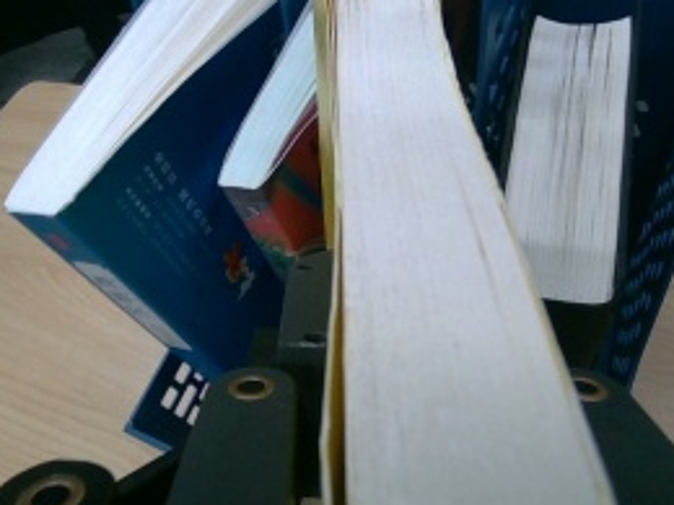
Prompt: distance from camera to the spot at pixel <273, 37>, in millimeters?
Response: around 252 mm

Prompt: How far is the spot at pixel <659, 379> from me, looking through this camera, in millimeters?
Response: around 358 mm

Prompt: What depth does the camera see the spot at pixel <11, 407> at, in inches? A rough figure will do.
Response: around 18 in

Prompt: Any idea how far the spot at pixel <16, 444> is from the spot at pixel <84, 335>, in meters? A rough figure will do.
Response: around 0.10 m

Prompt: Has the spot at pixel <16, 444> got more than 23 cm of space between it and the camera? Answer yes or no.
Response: yes

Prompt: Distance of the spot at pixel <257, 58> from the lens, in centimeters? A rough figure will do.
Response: around 25 cm

